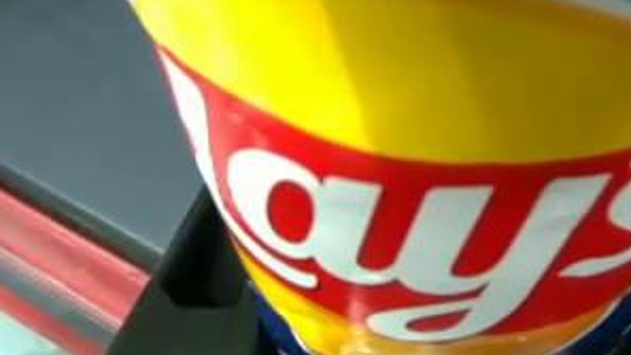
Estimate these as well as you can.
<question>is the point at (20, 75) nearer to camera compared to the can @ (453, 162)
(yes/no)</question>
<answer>No.</answer>
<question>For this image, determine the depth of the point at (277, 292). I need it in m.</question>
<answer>Roughly 0.070m.</answer>
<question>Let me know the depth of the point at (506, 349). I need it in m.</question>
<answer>Roughly 0.069m.</answer>
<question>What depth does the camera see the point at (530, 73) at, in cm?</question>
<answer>Roughly 4.3cm.</answer>
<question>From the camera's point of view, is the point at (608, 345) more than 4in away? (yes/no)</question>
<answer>No.</answer>
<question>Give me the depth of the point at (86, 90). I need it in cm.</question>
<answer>Roughly 36.5cm.</answer>
